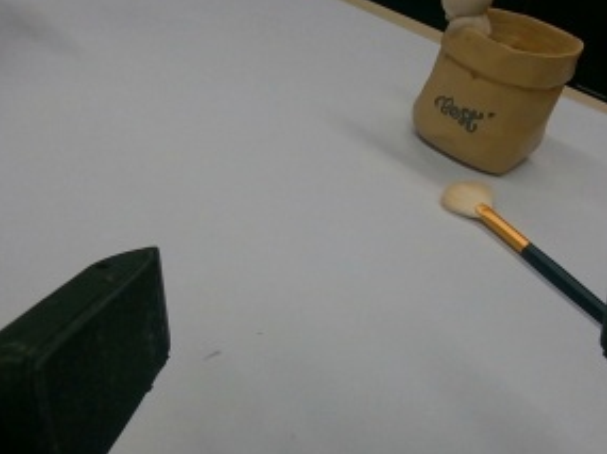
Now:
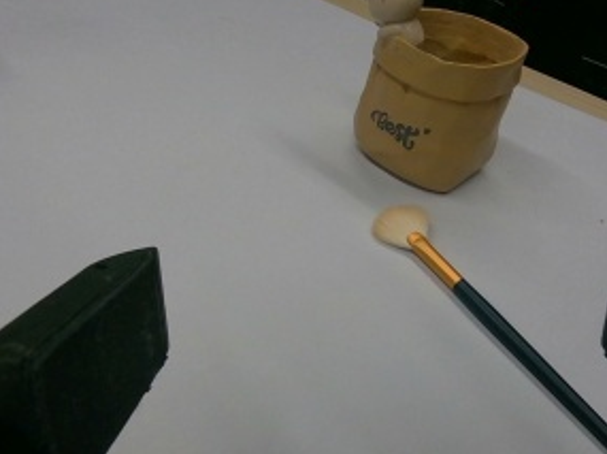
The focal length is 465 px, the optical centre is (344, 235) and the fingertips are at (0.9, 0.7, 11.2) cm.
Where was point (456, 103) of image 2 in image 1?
[521, 89]
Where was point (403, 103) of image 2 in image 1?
[470, 89]
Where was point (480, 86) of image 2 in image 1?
[544, 74]
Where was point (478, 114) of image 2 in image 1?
[537, 101]
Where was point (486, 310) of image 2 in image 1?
[557, 272]
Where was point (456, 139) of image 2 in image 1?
[516, 124]
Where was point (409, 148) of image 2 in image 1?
[472, 131]
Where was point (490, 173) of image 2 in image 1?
[537, 161]
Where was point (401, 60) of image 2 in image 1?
[472, 49]
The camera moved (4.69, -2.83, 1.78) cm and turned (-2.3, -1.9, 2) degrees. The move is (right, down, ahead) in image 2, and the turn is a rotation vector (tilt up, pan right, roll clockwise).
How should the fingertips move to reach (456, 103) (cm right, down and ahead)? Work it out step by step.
In image 1: (521, 89)
Lens distortion: small
Without the rotation = (521, 89) rotated by (2.3, 1.9, -2) degrees = (536, 60)
Parallax in x = 536 − 456 = 80 px
Pixels from centre = 536 − 344 = 192 px
Depth = (focal length × move right − pixels from centre × move ahead) / parallax = (465 × 4.69 − 192 × 1.78) / 80 = (2180.85 − 341.76) / 80 = 1839.09 / 80 = 23.0 cm
Right of the camera = (x − centre x) × depth / focal length = (456 − 344) × 23.0 / 465 = 5.5 cm
Down from the camera = (y − centre y) × depth / focal length = (103 − 235) × 23.0 / 465 = -6.5 cm
Offset = (right, down, depth) − fingertips = (5.5, -6.5, 23.0) − (0.9, 0.7, 11.2) = (4.6, -7.2, 11.8) cm
Would closing now pinch that exact spot? no
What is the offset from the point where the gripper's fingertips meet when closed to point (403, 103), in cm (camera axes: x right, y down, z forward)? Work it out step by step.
In image 1: (470, 89)
Lens distortion: small
Without the rotation = (470, 89) rotated by (2.3, 1.9, -2) degrees = (483, 62)
Parallax in x = 483 − 403 = 80 px
Pixels from centre = 483 − 344 = 139 px
Depth = (focal length × move right − pixels from centre × move ahead) / parallax = (465 × 4.69 − 139 × 1.78) / 80 = (2180.85 − 247.42) / 80 = 1933.43 / 80 = 24.2 cm
Right of the camera = (x − centre x) × depth / focal length = (403 − 344) × 24.2 / 465 = 3.1 cm
Down from the camera = (y − centre y) × depth / focal length = (103 − 235) × 24.2 / 465 = -6.9 cm
Offset = (right, down, depth) − fingertips = (3.1, -6.9, 24.2) − (0.9, 0.7, 11.2) = (2.2, -7.6, 13.0) cm
Would closing now pinch that exact spot? no
